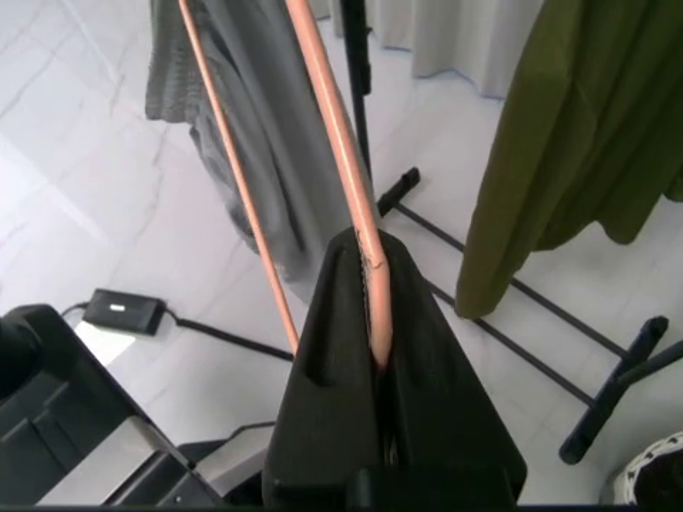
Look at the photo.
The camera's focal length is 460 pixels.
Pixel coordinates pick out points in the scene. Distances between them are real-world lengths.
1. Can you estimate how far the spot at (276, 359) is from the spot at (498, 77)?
109.4 centimetres.
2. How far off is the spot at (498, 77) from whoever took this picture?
145.9 centimetres.
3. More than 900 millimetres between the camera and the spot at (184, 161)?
Yes.
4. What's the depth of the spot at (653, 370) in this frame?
88.6 centimetres.
